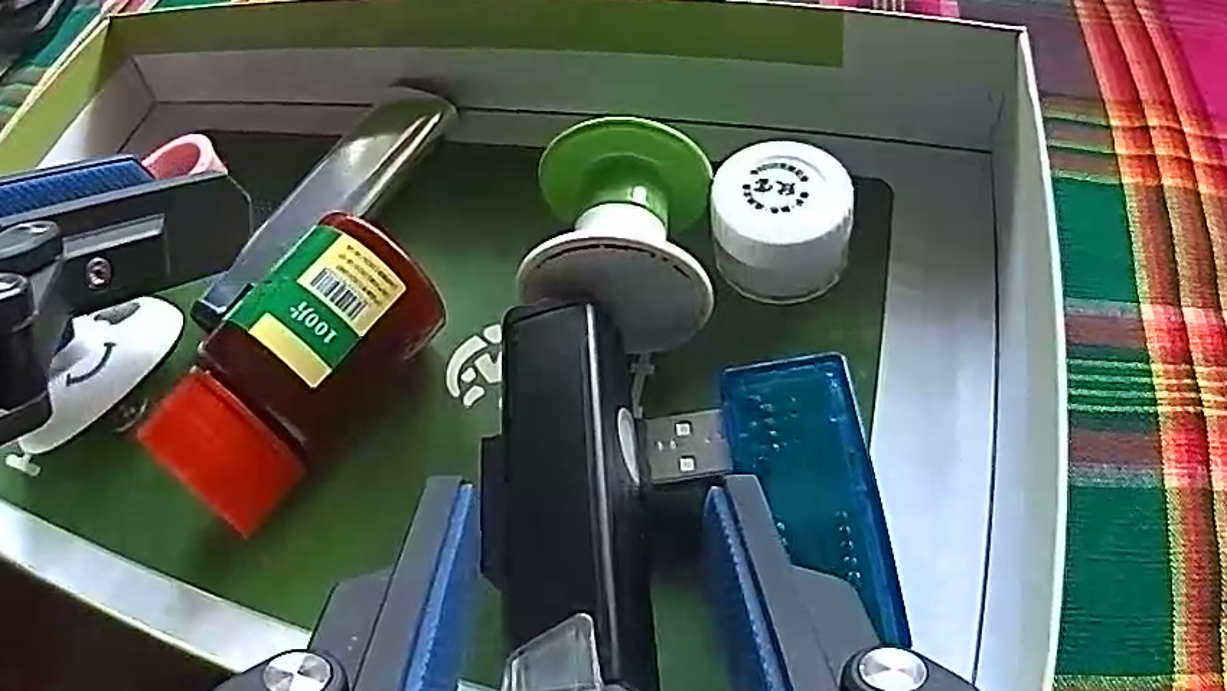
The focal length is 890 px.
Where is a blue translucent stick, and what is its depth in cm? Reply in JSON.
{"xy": [806, 468], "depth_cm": 13.2}
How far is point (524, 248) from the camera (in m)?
0.189
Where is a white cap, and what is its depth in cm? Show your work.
Pixel: (783, 209)
Endpoints: (782, 140), (782, 305)
Size in the image = 305 − 140 = 165 px
Physical size ≈ 3.2 cm
Depth = focal length × physical size / size in the image = 890 × 3.2 / 165 = 17.3 cm
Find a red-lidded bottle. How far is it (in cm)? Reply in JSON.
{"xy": [299, 354], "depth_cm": 14.4}
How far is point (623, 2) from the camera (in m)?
0.183
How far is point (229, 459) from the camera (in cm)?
13.8
